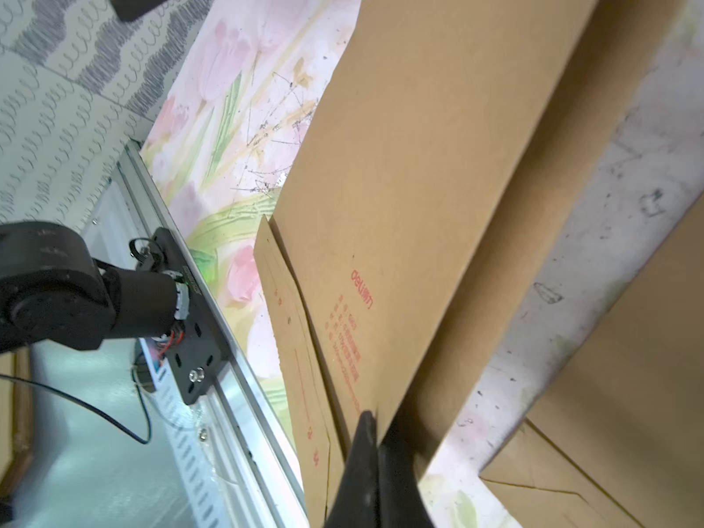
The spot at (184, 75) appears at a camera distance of 43.0 cm.
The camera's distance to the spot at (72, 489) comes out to 41.4 cm.
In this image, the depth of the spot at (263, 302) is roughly 27.9 cm.
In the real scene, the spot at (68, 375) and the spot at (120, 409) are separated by 16.0 cm, point to point.
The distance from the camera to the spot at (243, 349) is 28.5 cm.
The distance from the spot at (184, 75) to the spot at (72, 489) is 53.5 cm.
